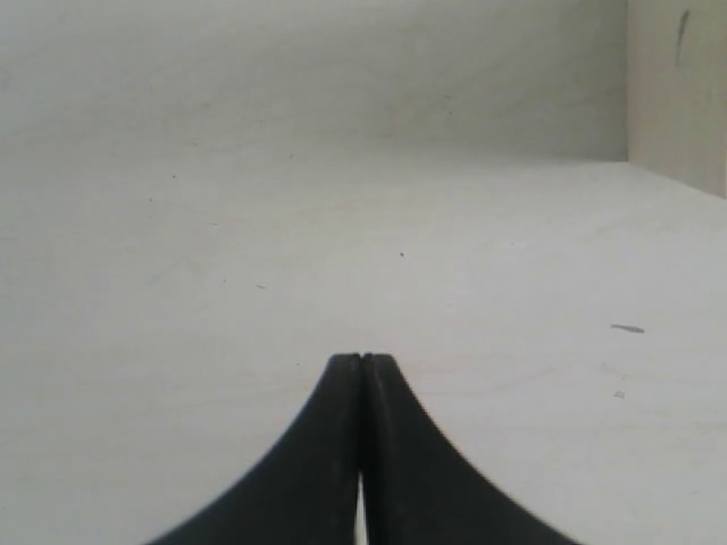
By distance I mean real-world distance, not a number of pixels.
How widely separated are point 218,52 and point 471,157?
0.373 ft

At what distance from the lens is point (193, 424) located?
0.28m

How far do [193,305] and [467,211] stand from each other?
13.5 centimetres

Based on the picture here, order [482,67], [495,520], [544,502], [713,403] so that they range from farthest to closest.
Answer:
[544,502] → [713,403] → [482,67] → [495,520]

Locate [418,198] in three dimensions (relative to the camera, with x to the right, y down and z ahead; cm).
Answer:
(2.4, -2.1, 24.0)

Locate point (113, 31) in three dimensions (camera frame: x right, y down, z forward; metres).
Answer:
(-0.104, -0.090, 0.236)

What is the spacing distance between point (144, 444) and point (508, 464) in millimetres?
183

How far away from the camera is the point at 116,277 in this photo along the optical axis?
266mm

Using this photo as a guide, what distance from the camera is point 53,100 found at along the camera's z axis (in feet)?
0.81

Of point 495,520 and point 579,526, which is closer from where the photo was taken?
point 495,520

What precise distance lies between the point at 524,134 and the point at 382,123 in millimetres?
58

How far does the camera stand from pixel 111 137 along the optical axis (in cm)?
24.8

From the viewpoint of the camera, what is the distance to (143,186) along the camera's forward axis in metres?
0.25

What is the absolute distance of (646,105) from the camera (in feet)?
0.66

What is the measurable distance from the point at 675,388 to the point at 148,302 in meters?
0.24

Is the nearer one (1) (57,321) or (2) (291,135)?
(2) (291,135)

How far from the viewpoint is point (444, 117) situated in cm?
23.0

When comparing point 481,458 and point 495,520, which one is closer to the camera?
point 495,520

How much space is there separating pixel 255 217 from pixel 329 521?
199mm

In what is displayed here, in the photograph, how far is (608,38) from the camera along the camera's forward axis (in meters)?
0.21

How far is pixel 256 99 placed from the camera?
0.776 feet

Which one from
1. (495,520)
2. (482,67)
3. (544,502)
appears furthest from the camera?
(544,502)

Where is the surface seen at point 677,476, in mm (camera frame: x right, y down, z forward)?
(146, 106, 261)
